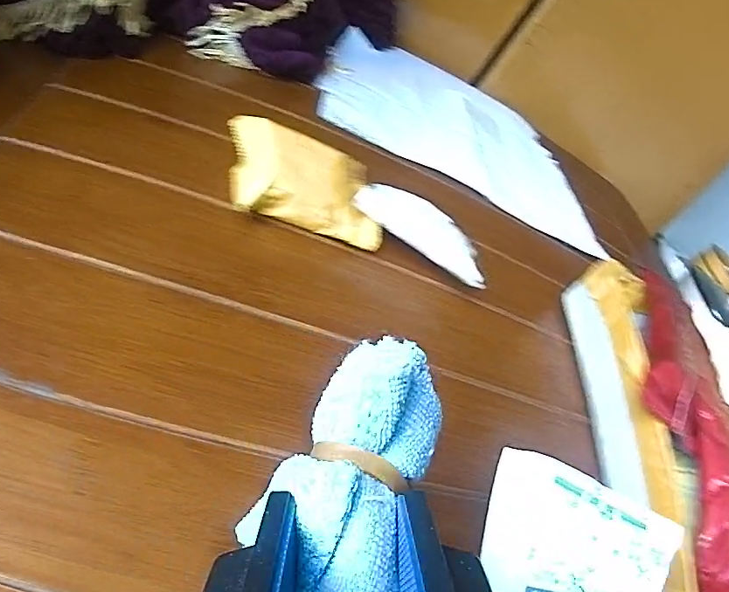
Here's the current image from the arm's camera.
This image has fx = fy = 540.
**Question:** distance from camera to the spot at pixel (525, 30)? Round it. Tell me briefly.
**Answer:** Close to 60 cm.

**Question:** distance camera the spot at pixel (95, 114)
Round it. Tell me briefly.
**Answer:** The spot at pixel (95, 114) sits about 26 cm away.

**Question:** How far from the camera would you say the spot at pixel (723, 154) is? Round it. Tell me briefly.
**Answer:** I'd estimate 71 cm.

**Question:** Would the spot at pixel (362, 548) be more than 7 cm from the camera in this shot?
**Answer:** yep

